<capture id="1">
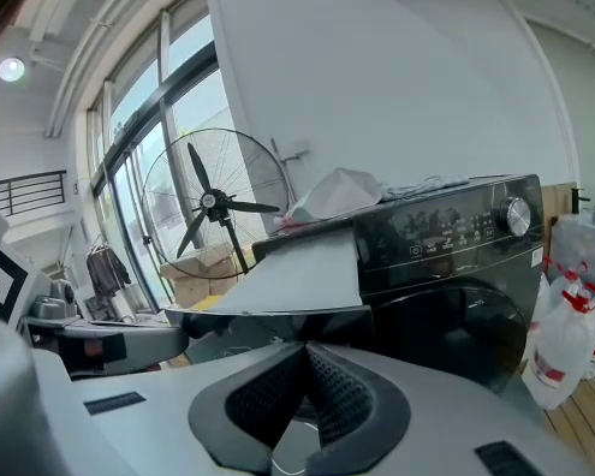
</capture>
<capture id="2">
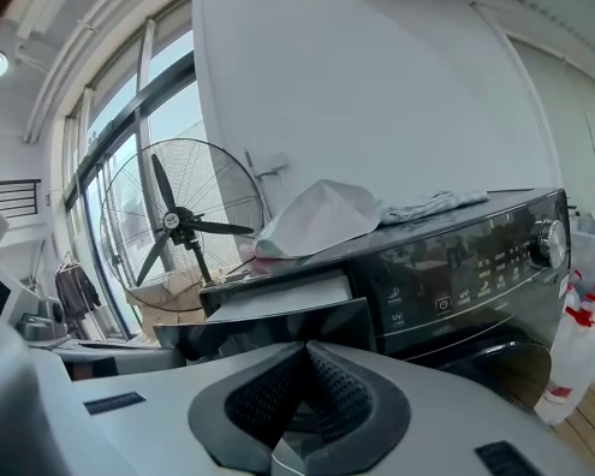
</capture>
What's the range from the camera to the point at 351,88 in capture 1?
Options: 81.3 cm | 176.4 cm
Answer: 81.3 cm
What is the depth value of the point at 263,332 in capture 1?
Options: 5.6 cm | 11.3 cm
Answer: 11.3 cm
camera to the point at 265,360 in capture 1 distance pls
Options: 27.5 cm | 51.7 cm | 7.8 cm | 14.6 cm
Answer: 7.8 cm
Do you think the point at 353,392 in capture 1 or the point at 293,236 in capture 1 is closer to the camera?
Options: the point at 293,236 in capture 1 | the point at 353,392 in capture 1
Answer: the point at 353,392 in capture 1
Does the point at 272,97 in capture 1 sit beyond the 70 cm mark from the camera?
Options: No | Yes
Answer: Yes
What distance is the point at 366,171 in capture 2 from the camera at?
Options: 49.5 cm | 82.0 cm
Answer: 82.0 cm
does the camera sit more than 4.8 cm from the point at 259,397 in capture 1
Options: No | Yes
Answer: Yes
